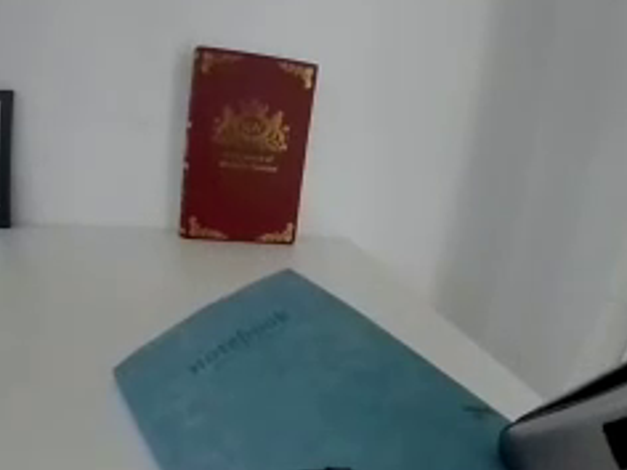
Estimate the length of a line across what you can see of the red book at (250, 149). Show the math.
Actual span ≈ 16.7 cm
Edges: (188, 141), (304, 157)
Span in the image = √((304 − 188)² + (157 − 141)²) = 117 px
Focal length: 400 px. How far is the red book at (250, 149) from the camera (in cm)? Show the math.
Distance = focal length × actual span ÷ span in the image = 400 × 16.7 ÷ 117 = 57.1 cm
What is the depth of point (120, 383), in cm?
24.4
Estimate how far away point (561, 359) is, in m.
0.889
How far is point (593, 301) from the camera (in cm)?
79.8
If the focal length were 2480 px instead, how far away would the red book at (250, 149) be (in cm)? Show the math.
Distance = focal length × actual span ÷ span in the image = 2480 × 16.7 ÷ 117 = 354.0 cm
